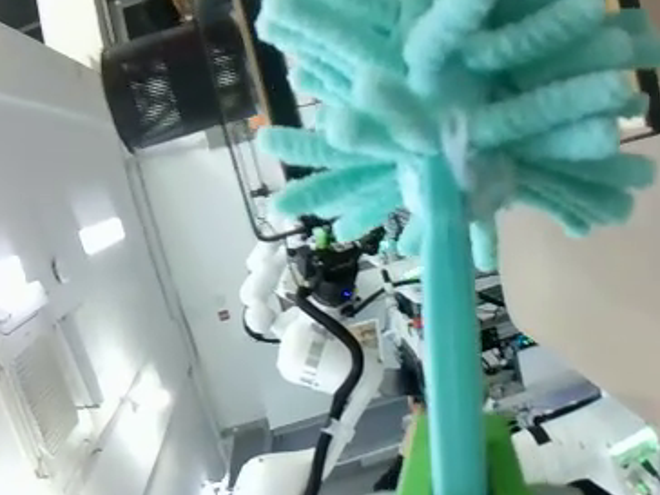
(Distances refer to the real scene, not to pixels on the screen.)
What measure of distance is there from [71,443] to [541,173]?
3254 mm

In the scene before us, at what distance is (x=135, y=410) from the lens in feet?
13.189

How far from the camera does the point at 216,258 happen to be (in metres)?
5.905

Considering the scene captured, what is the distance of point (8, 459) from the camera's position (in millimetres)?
2339

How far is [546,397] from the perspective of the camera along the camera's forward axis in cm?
237.1

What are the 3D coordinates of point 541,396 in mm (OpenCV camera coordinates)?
(800, 564, 2373)

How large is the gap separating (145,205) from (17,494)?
364.2 cm

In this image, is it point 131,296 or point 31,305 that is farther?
point 131,296

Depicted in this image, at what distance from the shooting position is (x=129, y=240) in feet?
16.462

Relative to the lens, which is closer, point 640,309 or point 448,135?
point 448,135

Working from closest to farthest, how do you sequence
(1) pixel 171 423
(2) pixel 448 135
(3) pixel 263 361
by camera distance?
1. (2) pixel 448 135
2. (1) pixel 171 423
3. (3) pixel 263 361

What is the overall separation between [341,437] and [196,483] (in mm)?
4239

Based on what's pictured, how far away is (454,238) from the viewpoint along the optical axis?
127mm

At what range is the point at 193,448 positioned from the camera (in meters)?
5.029

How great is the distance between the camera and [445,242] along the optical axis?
5.01 inches

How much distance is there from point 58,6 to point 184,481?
401.0 centimetres

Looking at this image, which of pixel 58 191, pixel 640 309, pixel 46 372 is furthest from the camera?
pixel 58 191

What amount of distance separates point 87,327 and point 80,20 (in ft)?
9.581

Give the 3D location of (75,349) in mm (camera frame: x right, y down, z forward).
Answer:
(-1358, 526, 3301)

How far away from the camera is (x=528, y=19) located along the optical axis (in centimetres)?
12.6

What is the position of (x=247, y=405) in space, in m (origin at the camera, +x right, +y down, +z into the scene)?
(-0.805, 1.506, 6.176)

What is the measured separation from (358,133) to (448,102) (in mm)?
20

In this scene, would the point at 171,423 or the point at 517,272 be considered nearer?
the point at 517,272
